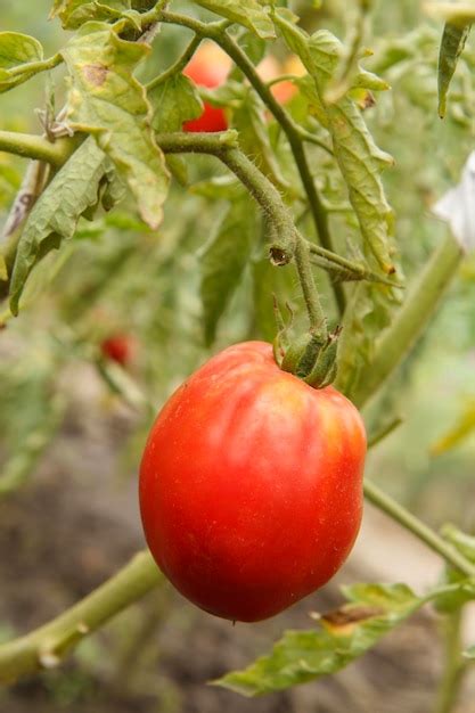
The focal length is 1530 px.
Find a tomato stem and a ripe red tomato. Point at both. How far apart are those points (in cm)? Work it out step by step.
Tomato stem: at (278, 115), depth ~ 50.8 cm
Ripe red tomato: at (252, 485), depth ~ 43.0 cm
Gap in the image plane ~ 11.7 cm
Depth gap = 50.8 - 43.0 = 7.8 cm
Total distance = sqrt(gap in the image plane**2 + depth gap**2) = sqrt(11.7**2 + 7.8**2) = 14.1 cm
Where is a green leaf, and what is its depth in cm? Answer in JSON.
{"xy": [345, 138], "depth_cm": 44.7}
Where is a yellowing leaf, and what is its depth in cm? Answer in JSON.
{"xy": [116, 112], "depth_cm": 41.5}
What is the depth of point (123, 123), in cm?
41.2
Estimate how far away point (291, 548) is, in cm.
43.4
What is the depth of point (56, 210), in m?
0.441
